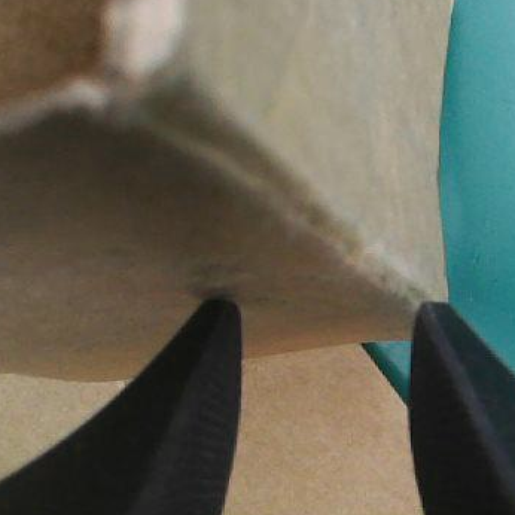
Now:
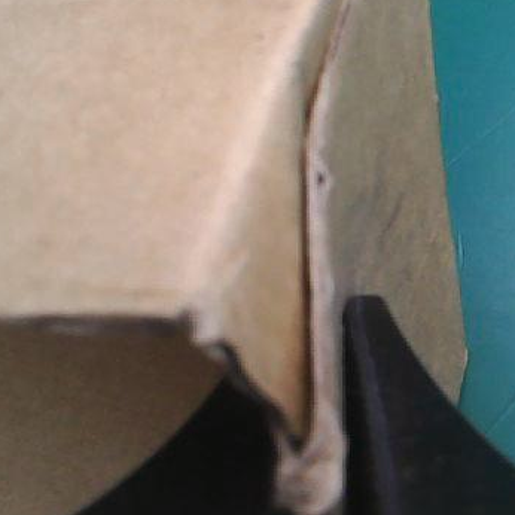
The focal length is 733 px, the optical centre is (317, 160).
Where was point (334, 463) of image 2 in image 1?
moved
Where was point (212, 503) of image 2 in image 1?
on the gripper
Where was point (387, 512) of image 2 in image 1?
on the gripper
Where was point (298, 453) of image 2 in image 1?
on the gripper
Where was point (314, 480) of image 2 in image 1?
moved
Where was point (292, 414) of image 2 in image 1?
on the gripper
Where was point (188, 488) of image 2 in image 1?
on the gripper
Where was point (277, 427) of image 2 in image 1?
on the gripper
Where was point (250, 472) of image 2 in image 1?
on the gripper
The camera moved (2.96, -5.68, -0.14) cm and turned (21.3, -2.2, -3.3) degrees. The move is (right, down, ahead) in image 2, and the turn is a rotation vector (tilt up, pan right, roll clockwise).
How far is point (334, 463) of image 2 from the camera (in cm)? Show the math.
Same point in image 1: it moved, so can't triangulate
Depth by eye ≈ 8.3 cm
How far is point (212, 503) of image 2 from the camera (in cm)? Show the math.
Same point in image 1: it moves with the camera, so can't triangulate
Depth by eye ≈ 6.6 cm
